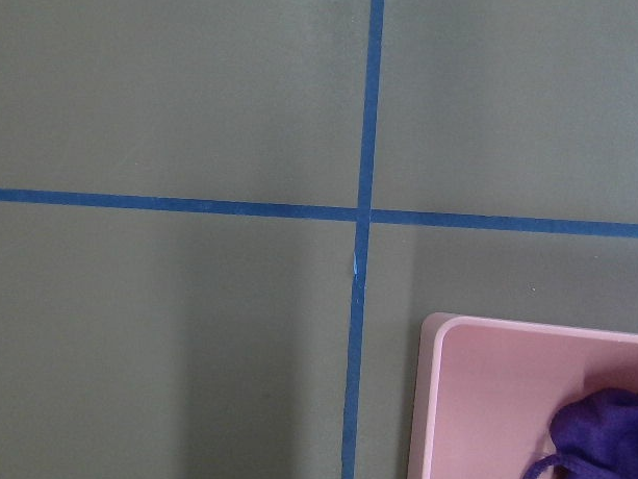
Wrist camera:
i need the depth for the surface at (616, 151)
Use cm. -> approximately 34.9 cm
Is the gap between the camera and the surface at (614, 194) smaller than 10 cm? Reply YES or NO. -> NO
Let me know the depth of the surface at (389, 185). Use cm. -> approximately 35.9 cm
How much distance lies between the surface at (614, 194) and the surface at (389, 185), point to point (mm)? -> approximately 162 mm
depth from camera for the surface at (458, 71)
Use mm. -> approximately 358 mm
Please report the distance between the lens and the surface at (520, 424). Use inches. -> approximately 13.6 in
